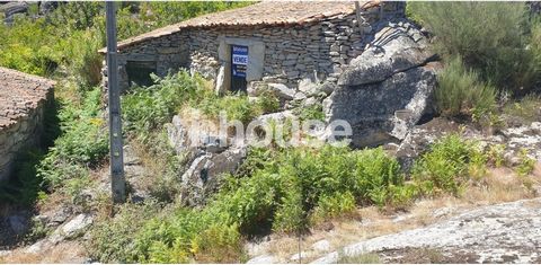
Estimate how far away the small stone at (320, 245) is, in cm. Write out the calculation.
Edge pixels: (312, 246), (330, 244)
Real size: about 25.2 cm
Apparent size = sqrt((330 - 312)^2 + (246 - 244)^2) = 18 px
Focal length: about 530 px
Distance = focal length * real size / apparent size = 530 * 25.2 / 18 = 742.0 cm
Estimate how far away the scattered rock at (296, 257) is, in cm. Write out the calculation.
Edge pixels: (290, 256), (310, 256)
Real size: about 26.2 cm
Apparent size = 310 - 290 = 20 px
Distance = focal length * real size / apparent size = 530 * 26.2 / 20 = 694.3 cm
